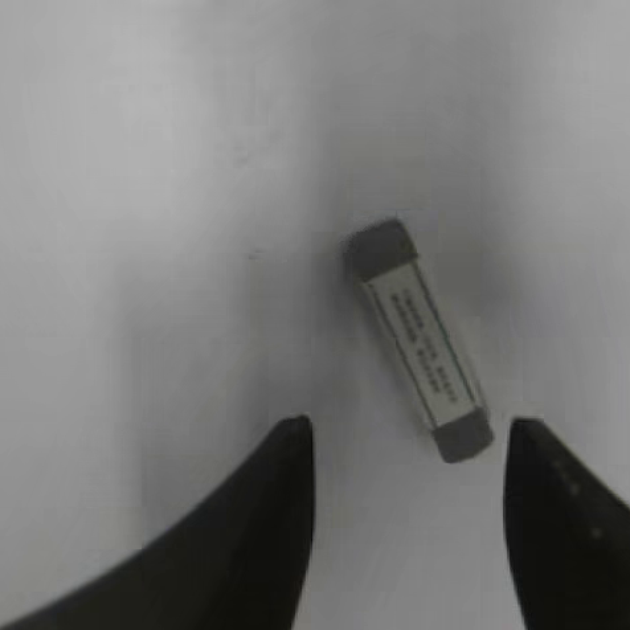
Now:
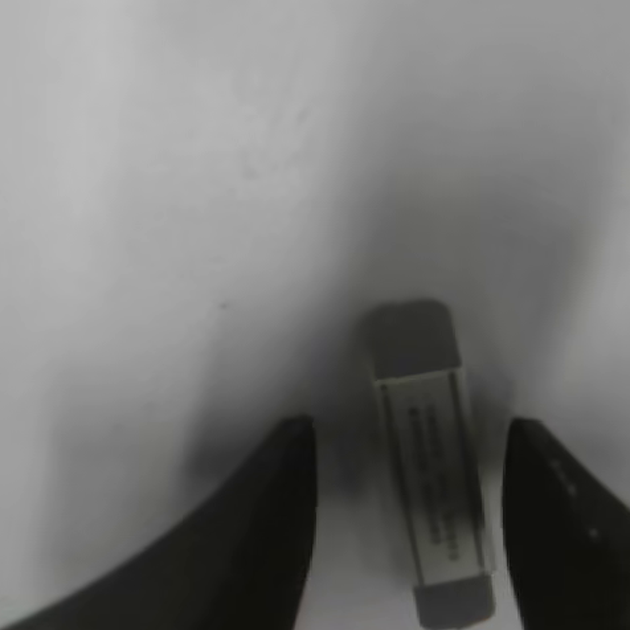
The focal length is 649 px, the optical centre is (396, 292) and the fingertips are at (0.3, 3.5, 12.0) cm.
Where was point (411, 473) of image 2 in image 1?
[406, 345]
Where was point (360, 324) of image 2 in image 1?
[344, 250]
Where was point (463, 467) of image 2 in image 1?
[440, 330]
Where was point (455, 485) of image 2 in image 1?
[439, 344]
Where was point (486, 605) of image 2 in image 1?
[487, 433]
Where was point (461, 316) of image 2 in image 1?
[412, 226]
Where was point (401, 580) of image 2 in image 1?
[420, 427]
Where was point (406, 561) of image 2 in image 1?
[421, 411]
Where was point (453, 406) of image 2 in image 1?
[421, 287]
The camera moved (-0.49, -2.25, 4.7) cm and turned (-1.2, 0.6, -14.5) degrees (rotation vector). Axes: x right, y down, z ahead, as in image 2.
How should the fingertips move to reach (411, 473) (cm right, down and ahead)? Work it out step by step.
Same point in image 1: (406, 345)
Lens distortion: small
Without the rotation = (406, 345) rotated by (1.2, -0.6, 14.5) degrees = (387, 331)
Disparity in y = 331 - 473 = -142 px
Pixels from centre = 331 - 292 = 39 px
Depth = (focal length * move down - pixels from centre * move ahead) / disparity = (649 * (-2.25) - 39 * 4.7) / (-142) = (-1460.25 - 183.3) / (-142) = -1643.55 / (-142) = 11.6 cm
Right of the camera = (x - centre x) * depth / focal length = (411 - 396) * 11.6 / 649 = 0.3 cm
Down from the camera = (y - centre y) * depth / focal length = (473 - 292) * 11.6 / 649 = 3.2 cm
Offset = (right, down, depth) - fingertips = (0.3, 3.2, 11.6) - (0.3, 3.5, 12.0) = (0.0, -0.3, -0.4) cm
Between the fingers? yes
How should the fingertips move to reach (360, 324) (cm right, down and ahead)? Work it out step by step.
Same point in image 1: (344, 250)
Lens distortion: small
Without the rotation = (344, 250) rotated by (1.2, -0.6, 14.5) degrees = (351, 224)
Disparity in y = 224 - 324 = -100 px
Pixels from centre = 224 - 292 = -68 px
Depth = (focal length * move down - pixels from centre * move ahead) / disparity = (649 * (-2.25) - (-68) * 4.7) / (-100) = (-1460.25 - (-319.6)) / (-100) = -1140.65 / (-100) = 11.4 cm
Right of the camera = (x - centre x) * depth / focal length = (360 - 396) * 11.4 / 649 = -0.6 cm
Down from the camera = (y - centre y) * depth / focal length = (324 - 292) * 11.4 / 649 = 0.6 cm
Offset = (right, down, depth) - fingertips = (-0.6, 0.6, 11.4) - (0.3, 3.5, 12.0) = (-0.9, -2.9, -0.6) cm
Between the fingers? no
